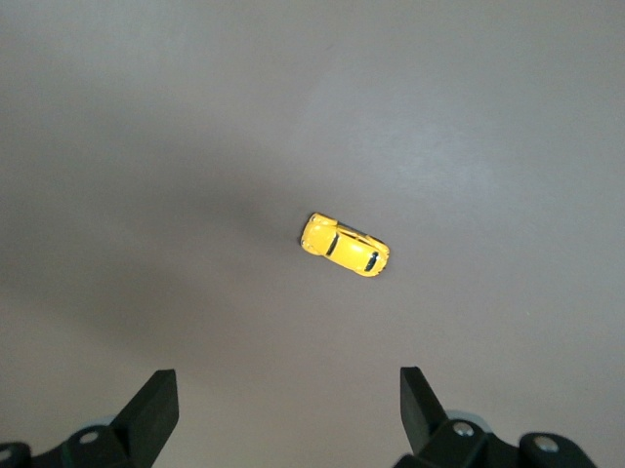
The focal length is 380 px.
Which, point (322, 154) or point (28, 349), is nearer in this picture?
point (322, 154)

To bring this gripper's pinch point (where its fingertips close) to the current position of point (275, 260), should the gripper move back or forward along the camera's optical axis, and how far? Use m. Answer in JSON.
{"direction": "forward", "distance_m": 0.311}

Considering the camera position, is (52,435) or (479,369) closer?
(479,369)

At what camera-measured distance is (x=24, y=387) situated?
21.00 inches

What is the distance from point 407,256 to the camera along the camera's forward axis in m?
0.46

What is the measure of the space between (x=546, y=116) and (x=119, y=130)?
0.50 metres

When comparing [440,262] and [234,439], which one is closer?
[440,262]

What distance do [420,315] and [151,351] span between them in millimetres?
360

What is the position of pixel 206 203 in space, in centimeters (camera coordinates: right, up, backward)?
(-13.3, 4.0, -46.5)

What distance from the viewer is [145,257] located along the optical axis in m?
0.48

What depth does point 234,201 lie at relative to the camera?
1.517 ft

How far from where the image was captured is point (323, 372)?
49.9 cm

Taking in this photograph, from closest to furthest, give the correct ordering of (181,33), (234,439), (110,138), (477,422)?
(181,33) → (110,138) → (477,422) → (234,439)

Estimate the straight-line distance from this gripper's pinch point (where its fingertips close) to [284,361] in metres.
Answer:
0.35

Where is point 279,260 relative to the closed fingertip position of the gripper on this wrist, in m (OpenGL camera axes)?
(-0.033, 0.028, -0.311)

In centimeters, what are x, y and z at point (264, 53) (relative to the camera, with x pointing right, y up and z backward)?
(-5.8, 20.7, -42.6)

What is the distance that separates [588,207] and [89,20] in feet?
2.02

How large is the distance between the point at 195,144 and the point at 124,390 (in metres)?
0.36

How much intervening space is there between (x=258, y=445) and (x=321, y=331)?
0.638 feet

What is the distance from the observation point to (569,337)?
463 millimetres

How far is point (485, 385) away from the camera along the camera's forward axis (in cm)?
48.3

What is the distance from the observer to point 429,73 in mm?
416

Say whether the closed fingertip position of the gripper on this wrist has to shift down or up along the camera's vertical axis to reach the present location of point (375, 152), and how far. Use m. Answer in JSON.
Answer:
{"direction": "up", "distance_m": 0.156}

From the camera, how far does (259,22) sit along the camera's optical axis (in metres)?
0.42

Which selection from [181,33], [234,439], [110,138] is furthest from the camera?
[234,439]

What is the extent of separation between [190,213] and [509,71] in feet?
1.32

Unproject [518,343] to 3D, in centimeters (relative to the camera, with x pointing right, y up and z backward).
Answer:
(25.4, -13.5, -46.9)
